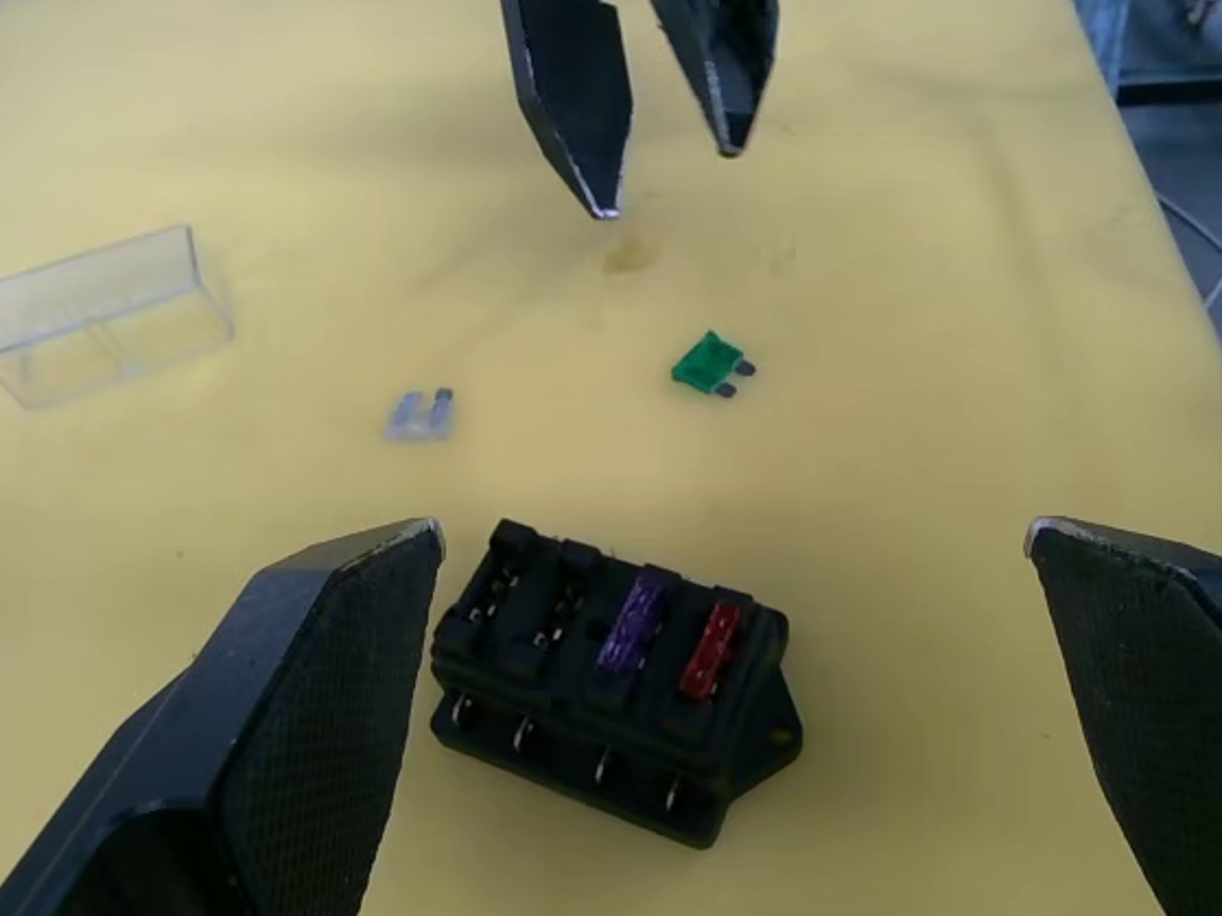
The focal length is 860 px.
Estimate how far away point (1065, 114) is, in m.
0.292
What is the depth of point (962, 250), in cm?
25.7
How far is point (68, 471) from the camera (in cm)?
23.6
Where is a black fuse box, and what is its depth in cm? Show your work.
Position in the image: (619, 683)
Edge pixels: (448, 610), (796, 752)
Apparent size = sqrt((796 - 448)^2 + (752 - 610)^2) = 376 px
Actual size ≈ 7.3 cm
Depth = focal length * actual size / apparent size = 860 * 7.3 / 376 = 16.7 cm
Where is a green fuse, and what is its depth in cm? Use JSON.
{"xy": [707, 370], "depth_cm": 23.5}
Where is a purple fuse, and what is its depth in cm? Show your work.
Position in the image: (639, 617)
Edge pixels: (612, 671), (659, 577)
Apparent size = sqrt((659 - 612)^2 + (671 - 577)^2) = 105 px
Actual size ≈ 2.0 cm
Depth = focal length * actual size / apparent size = 860 * 2.0 / 105 = 16.4 cm
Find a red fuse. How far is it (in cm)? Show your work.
Position in the image: (715, 646)
Edge pixels: (691, 697), (734, 607)
Apparent size = sqrt((734 - 691)^2 + (697 - 607)^2) = 100 px
Actual size ≈ 1.8 cm
Depth = focal length * actual size / apparent size = 860 * 1.8 / 100 = 15.5 cm
